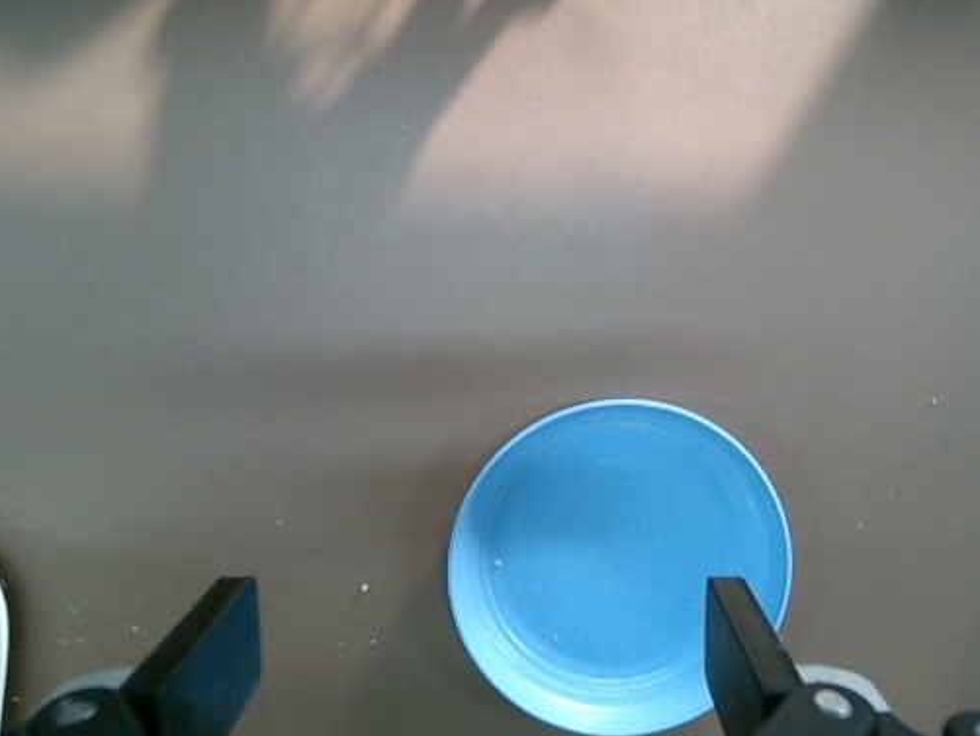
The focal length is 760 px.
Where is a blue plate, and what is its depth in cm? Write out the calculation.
Location: (601, 517)
Endpoints: (505, 695), (727, 435)
Size in pixels = √((727 - 505)² + (695 - 435)²) = 342 px
True size ≈ 19.7 cm
Depth = focal length × true size / size in pixels = 760 × 19.7 / 342 = 43.8 cm
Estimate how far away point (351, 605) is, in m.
0.449
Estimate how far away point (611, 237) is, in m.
0.450
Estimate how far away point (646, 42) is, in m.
0.447
